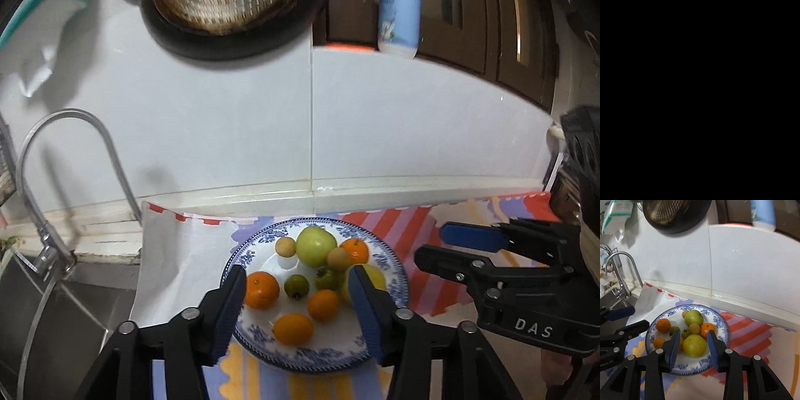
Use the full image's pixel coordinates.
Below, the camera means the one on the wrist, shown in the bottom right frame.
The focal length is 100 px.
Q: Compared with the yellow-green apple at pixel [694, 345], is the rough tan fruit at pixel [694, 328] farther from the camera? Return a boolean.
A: True
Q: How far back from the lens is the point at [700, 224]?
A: Its depth is about 0.188 m.
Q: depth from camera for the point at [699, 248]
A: It's roughly 0.232 m from the lens.
